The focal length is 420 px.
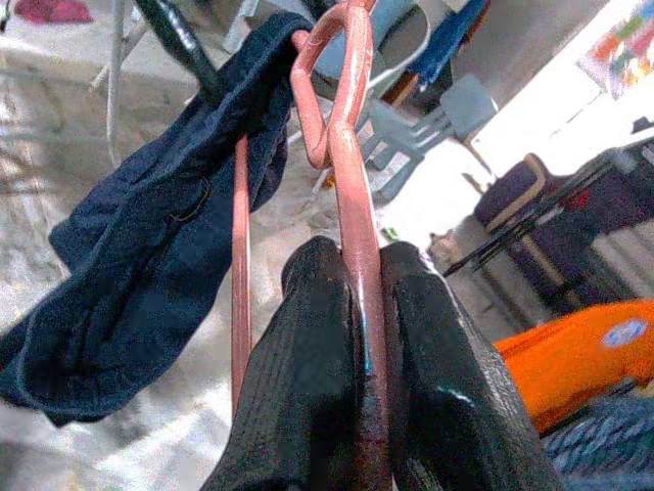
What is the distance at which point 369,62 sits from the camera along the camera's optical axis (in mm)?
111

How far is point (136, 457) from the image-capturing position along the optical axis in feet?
2.493

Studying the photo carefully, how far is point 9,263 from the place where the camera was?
0.827 meters

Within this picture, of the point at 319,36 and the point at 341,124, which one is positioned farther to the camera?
the point at 319,36

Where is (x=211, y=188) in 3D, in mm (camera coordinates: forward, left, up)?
(256, 74, 33)

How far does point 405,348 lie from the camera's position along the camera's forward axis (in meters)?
0.064

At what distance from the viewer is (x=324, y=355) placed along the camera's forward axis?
59 mm

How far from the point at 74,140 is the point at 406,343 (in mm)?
1205

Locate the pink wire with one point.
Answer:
[347,153]

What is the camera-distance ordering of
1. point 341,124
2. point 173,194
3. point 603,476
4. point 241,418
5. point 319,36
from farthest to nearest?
point 603,476, point 173,194, point 319,36, point 341,124, point 241,418

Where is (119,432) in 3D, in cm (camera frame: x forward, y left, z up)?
(76.8, 39.6, -35.7)

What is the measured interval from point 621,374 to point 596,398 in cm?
8.5

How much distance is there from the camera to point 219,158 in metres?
0.243

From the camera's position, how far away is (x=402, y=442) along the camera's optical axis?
2.43 inches

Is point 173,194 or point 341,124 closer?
point 341,124

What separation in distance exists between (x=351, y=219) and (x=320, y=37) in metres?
0.085

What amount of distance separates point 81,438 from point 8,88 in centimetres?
89.6

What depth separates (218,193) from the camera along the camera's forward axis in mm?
258
